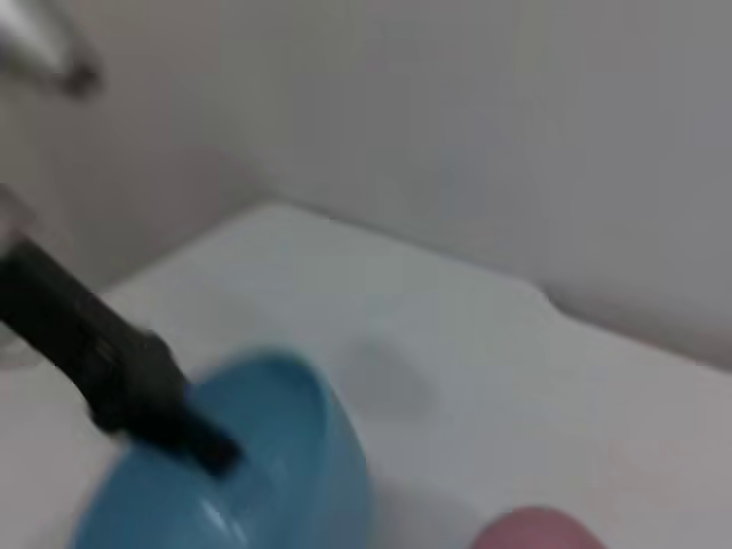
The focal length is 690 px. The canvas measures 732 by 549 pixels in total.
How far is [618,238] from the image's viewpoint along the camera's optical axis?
1.530 feet

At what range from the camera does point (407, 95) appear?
1.743ft

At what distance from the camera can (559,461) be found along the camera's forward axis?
0.395 metres

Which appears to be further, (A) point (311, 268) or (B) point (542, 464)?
(A) point (311, 268)

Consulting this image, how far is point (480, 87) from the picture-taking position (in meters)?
0.477

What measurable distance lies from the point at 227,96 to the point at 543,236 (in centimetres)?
36.6

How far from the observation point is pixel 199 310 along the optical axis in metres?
0.605

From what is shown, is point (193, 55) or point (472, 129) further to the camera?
point (193, 55)

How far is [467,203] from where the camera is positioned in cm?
55.3

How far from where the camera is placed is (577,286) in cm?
51.9

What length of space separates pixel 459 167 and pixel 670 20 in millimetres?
202

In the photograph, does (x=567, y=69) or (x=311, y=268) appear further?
(x=311, y=268)

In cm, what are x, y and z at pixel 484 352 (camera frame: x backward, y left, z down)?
(-48.1, -7.7, 5.3)

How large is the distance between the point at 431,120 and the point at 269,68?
0.187 m

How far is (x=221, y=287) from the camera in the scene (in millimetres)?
629

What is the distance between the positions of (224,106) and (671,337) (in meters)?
0.483

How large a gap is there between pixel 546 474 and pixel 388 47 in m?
0.319

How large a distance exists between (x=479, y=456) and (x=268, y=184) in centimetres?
43.5

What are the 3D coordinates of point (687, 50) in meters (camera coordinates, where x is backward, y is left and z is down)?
(-0.364, -0.164, -0.117)

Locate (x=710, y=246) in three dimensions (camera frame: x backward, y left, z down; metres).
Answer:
(-0.422, -0.203, -0.018)

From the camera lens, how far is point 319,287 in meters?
0.593
